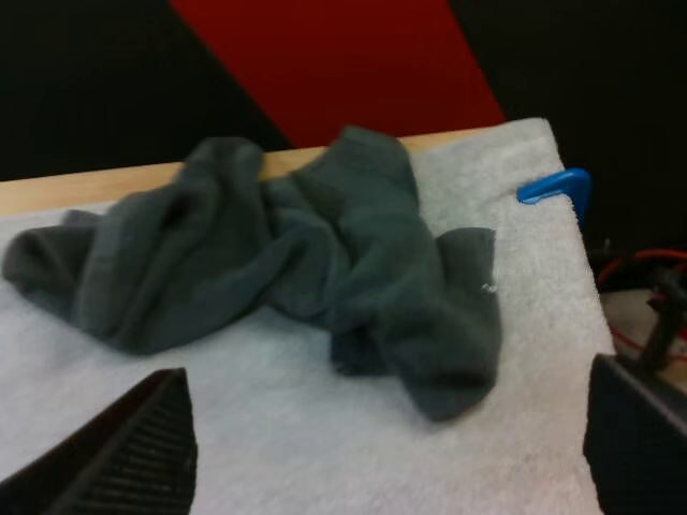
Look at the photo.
### What's the camera's distance to the point at 426,75? (Unit: inches) Round it.
~31 in.

### Depth to the point at 82,40, please. (Unit: inches) Round it.
~29 in.

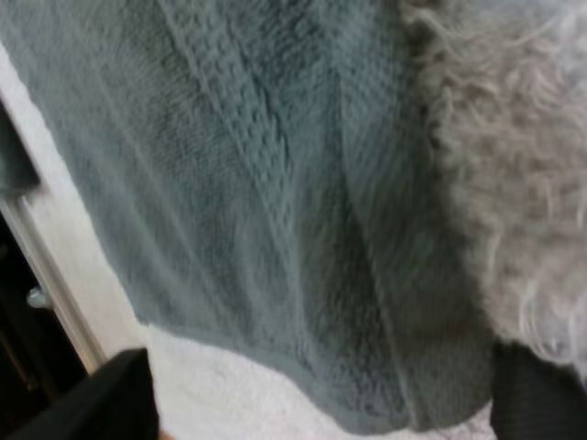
### What's the camera's distance to the point at 16,174? (Unit: inches) Round it.
~17 in.

### Depth to the point at 424,295, please. (Unit: inches) Round it.
~5 in.

